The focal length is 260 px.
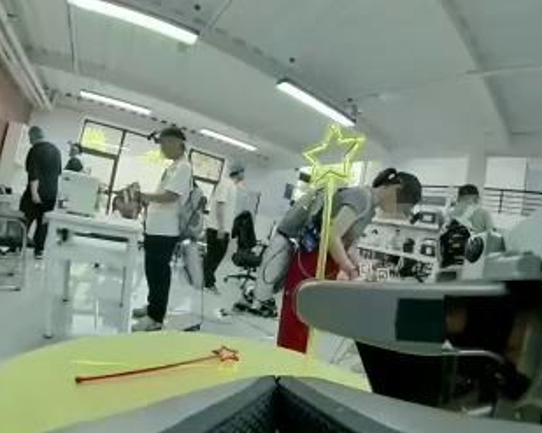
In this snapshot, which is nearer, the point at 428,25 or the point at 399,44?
the point at 428,25

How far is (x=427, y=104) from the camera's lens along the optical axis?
3195mm

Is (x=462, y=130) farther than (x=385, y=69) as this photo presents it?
Yes

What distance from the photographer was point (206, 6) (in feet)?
7.805

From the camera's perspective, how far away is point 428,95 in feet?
9.783

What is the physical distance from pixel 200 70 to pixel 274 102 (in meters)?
1.280

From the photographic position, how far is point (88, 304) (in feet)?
6.977

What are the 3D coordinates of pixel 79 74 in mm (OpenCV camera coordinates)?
(-3099, -2407, 3604)

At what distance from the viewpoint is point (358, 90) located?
11.287 feet

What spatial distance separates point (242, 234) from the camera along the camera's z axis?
4.178 meters

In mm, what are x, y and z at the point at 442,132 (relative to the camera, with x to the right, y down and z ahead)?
(2712, -1400, 3747)

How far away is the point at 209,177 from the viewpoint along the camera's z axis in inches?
223.20

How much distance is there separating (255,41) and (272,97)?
4.193 feet

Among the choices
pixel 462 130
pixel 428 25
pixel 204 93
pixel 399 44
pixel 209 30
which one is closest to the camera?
pixel 428 25

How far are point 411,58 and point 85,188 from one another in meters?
3.259

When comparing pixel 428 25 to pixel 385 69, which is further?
pixel 385 69

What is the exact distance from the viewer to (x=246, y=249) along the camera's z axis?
4.162 m

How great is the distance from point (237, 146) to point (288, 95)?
77.89 inches

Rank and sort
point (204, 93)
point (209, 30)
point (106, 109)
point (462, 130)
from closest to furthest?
point (209, 30)
point (462, 130)
point (204, 93)
point (106, 109)

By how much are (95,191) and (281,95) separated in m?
3.218

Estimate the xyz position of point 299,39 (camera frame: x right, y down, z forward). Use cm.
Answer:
(30.3, -198.3, 270.7)

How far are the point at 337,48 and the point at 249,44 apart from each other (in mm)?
1035

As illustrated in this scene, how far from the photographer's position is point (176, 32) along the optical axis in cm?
228.8
